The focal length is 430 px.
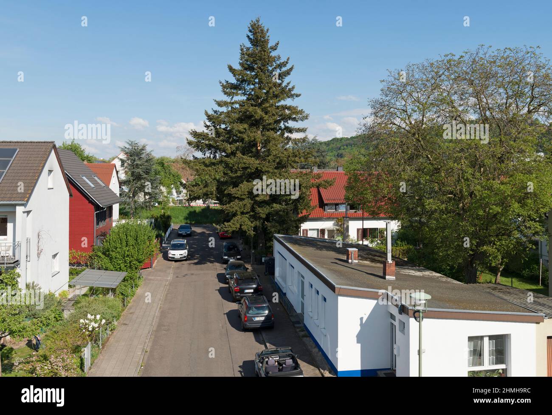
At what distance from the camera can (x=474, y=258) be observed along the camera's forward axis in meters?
22.3

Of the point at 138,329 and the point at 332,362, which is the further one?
the point at 138,329

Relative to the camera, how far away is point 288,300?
22938 millimetres

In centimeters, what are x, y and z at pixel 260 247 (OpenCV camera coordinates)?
(-135, 339, 3647)

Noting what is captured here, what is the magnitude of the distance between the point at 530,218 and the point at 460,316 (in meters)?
10.2

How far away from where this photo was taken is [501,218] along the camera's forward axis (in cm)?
1877

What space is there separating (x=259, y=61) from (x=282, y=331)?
871 inches

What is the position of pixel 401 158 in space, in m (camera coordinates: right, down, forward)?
(6.42, -2.50, 21.98)

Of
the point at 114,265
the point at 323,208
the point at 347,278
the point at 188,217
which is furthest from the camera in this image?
the point at 188,217

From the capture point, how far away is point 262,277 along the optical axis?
3045cm

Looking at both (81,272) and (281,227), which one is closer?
(81,272)

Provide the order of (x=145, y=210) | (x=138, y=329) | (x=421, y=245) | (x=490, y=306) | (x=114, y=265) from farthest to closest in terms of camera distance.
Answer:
(x=145, y=210) → (x=421, y=245) → (x=114, y=265) → (x=138, y=329) → (x=490, y=306)

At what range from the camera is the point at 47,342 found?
51.3ft

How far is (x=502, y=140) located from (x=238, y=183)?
18511 millimetres

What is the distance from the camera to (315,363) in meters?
15.7

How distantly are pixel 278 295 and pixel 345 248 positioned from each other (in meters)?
4.88

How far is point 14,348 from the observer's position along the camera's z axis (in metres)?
16.2

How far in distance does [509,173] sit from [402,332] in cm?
1157

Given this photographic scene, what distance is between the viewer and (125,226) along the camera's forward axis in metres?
24.2

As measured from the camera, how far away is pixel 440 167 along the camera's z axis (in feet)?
70.6

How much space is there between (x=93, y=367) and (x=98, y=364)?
303 mm

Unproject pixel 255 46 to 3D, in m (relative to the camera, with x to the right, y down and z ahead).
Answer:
(-1.60, -12.73, 33.97)

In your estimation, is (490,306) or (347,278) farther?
(347,278)
